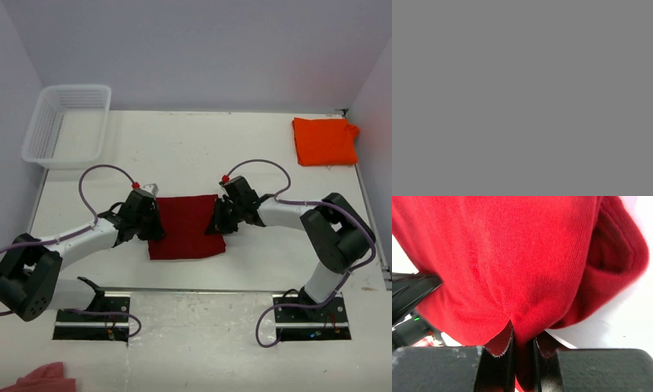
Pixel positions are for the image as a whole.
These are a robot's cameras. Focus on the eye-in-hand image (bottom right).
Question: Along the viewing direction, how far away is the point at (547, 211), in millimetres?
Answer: 86 mm

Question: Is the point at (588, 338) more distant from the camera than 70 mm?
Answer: Yes

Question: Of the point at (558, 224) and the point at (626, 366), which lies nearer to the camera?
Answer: The point at (626, 366)

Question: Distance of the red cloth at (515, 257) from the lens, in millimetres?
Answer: 105 mm

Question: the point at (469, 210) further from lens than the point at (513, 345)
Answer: Yes

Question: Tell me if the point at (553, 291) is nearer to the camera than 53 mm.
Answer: No

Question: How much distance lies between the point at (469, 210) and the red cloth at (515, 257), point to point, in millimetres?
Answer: 52 mm

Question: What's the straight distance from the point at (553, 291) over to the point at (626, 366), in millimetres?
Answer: 64 mm

